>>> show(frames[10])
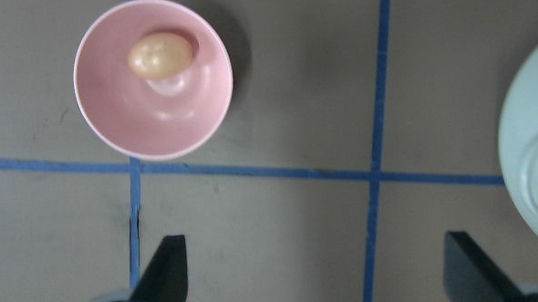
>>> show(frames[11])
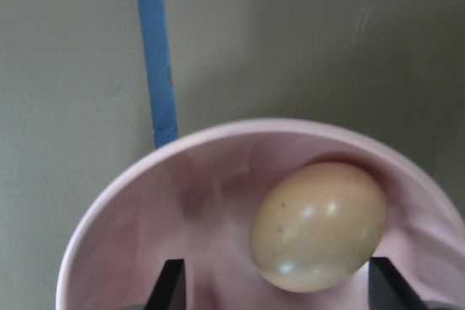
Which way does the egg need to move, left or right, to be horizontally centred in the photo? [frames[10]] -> right
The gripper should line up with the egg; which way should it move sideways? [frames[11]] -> right
